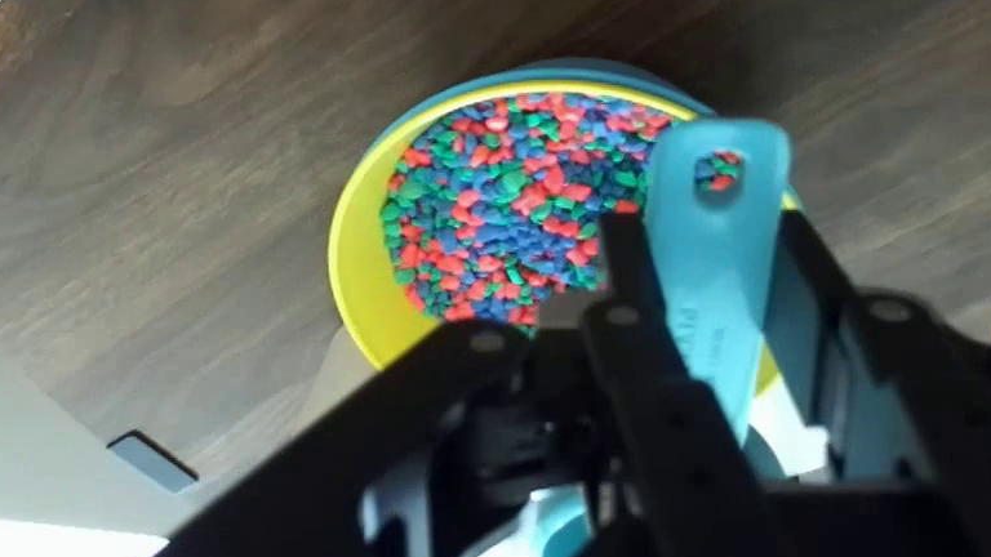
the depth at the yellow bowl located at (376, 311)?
approx. 368 mm
